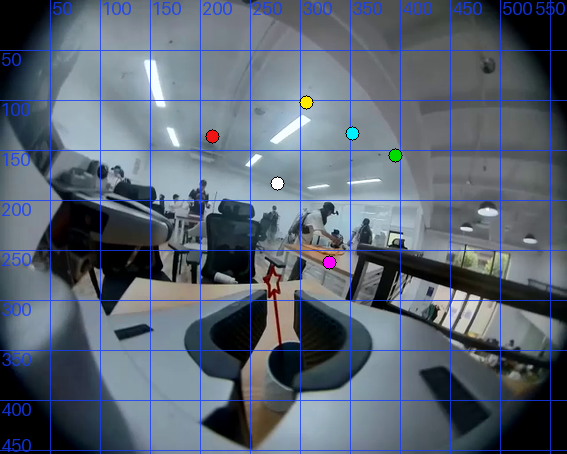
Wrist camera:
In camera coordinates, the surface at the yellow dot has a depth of 2.38 m.
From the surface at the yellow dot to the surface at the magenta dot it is 3.33 m.
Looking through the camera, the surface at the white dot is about 6.45 m away.
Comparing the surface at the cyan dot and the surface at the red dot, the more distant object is the surface at the red dot.
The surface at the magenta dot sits 1.26 m from the camera.
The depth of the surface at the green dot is 3.28 m.
